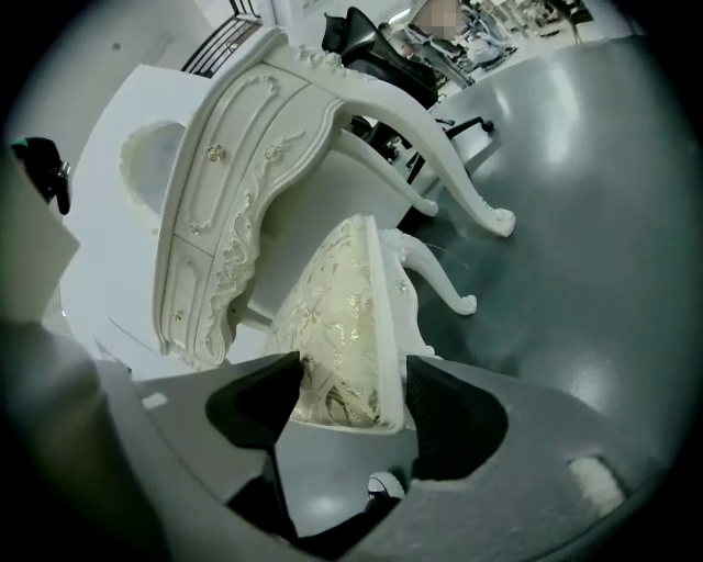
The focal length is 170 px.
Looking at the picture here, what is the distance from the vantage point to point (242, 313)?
0.433 meters

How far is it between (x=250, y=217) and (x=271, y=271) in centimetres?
42.8

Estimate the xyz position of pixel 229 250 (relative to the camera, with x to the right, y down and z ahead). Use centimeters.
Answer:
(-25.3, -4.8, 29.2)

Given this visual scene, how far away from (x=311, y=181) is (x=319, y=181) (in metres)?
0.028

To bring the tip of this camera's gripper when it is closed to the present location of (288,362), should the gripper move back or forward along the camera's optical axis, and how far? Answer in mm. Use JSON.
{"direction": "back", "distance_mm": 33}

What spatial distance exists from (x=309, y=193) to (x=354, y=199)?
177 millimetres

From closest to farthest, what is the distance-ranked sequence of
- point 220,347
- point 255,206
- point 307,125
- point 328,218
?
point 307,125 < point 255,206 < point 220,347 < point 328,218

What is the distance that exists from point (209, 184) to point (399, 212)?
0.675 meters

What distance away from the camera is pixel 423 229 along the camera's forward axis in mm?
689

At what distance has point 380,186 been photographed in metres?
0.622

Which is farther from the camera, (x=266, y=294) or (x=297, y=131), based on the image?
(x=266, y=294)

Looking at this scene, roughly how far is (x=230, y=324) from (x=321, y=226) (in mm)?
465

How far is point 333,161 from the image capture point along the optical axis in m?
0.523

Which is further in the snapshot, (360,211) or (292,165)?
(360,211)

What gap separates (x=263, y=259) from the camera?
61.3 centimetres

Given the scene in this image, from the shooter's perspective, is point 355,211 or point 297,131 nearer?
point 297,131

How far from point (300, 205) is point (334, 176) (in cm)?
16.4

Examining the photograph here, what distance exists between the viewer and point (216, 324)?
0.353 metres

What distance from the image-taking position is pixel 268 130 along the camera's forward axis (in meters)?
0.204

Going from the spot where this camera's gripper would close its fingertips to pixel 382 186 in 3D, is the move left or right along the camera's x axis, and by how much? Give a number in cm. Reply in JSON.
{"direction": "right", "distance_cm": 12.7}

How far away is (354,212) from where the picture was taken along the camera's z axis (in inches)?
25.53

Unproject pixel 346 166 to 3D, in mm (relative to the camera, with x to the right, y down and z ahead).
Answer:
(-24, -394, 545)

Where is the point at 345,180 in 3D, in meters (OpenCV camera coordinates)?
(-0.029, -0.349, 0.572)

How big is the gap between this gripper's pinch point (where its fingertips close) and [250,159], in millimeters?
320

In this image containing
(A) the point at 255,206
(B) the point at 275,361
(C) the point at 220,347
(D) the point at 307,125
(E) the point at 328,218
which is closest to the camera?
(B) the point at 275,361

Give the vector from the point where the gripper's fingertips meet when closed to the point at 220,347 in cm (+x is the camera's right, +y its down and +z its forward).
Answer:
(-37.4, 15.7, 27.3)

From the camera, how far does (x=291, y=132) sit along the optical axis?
213 mm
